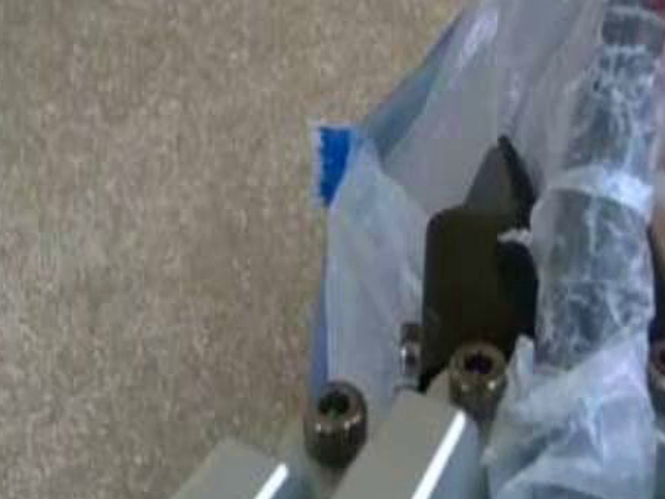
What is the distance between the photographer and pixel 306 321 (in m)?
0.407

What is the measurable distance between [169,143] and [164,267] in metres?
0.060

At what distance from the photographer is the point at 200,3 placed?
1.571 feet

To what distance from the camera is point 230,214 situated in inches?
16.78

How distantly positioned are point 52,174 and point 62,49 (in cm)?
6.6

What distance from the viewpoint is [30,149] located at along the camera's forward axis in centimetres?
43.2

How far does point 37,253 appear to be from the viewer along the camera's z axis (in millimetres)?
410

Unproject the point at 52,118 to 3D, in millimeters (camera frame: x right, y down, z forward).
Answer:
(-156, -57, 440)

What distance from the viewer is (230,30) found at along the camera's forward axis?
1.551ft

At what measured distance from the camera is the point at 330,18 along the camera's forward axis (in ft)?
1.589

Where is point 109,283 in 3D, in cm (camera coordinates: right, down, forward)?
(-11.4, 1.3, 40.7)

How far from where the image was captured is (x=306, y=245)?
423 mm

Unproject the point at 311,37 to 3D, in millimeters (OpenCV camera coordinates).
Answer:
(-12, -104, 477)

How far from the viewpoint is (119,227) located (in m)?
0.418

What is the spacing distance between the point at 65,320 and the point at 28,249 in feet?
0.124

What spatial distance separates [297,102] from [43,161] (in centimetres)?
14.3

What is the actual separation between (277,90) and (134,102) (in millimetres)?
83

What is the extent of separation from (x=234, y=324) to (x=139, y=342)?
48 mm
